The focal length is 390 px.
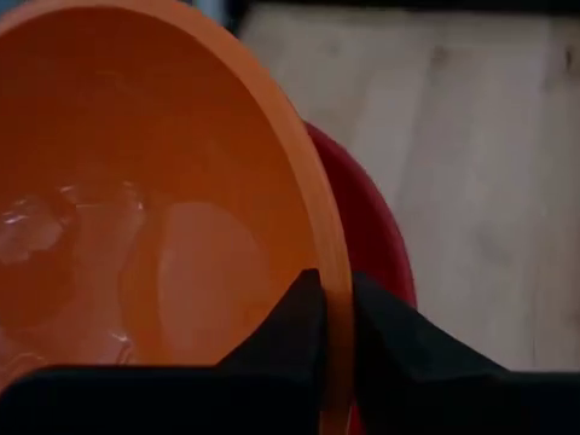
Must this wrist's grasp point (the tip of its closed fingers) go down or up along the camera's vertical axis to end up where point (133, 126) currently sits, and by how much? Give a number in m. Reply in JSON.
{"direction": "up", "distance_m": 0.057}

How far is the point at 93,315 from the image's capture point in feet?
0.583

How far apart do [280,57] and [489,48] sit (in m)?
0.185

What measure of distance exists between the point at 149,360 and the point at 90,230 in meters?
0.065

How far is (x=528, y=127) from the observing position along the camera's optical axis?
0.975ft

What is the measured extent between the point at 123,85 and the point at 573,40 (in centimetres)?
34.6

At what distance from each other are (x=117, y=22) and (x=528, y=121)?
293mm

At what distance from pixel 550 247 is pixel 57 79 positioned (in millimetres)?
297

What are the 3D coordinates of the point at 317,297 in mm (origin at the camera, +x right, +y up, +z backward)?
(6, -18, -87)

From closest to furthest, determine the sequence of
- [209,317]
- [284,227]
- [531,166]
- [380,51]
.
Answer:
1. [284,227]
2. [209,317]
3. [531,166]
4. [380,51]

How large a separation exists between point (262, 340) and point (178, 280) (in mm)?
108

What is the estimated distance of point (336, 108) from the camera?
0.345 meters

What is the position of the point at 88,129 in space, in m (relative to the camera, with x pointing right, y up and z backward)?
(-0.086, 0.038, -0.169)

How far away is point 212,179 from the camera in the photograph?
157 mm

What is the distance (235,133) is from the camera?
0.465 ft

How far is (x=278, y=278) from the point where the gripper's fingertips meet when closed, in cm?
3.5

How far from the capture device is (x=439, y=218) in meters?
0.289

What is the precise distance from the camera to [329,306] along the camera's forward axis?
90 millimetres

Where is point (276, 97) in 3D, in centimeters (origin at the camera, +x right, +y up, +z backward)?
(-0.3, 3.0, -9.9)

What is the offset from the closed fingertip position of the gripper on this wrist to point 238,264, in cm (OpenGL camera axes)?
(-3.1, 0.1, -4.3)

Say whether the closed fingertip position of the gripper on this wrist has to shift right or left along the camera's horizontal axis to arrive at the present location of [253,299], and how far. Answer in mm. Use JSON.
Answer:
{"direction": "left", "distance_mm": 25}

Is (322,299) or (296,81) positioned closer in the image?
(322,299)

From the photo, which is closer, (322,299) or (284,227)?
(322,299)

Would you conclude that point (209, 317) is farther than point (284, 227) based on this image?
Yes

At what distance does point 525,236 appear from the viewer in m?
0.270

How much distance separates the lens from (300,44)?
38.2 cm

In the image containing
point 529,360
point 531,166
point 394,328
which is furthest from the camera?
point 531,166
